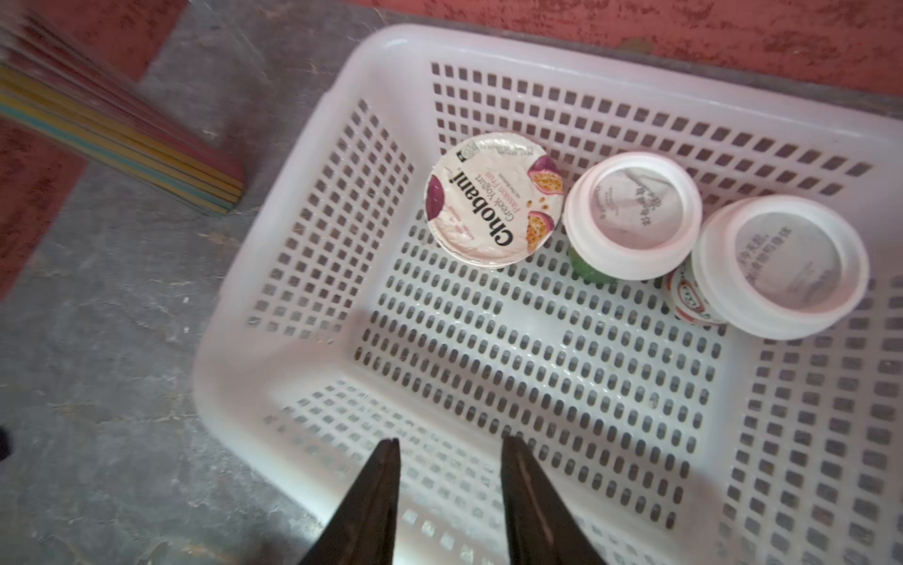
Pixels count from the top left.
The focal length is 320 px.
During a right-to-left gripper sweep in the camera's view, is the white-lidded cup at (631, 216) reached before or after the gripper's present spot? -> before
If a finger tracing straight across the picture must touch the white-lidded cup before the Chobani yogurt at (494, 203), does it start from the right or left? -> right
